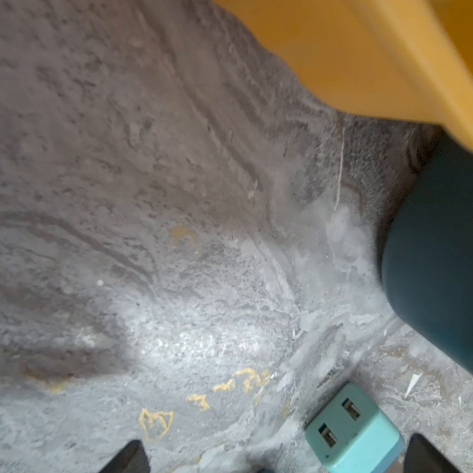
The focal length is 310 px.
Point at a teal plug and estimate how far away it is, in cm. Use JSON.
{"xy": [356, 441], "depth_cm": 15.5}
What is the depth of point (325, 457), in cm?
15.7
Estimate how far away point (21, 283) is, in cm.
8.8
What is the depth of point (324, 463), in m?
0.156
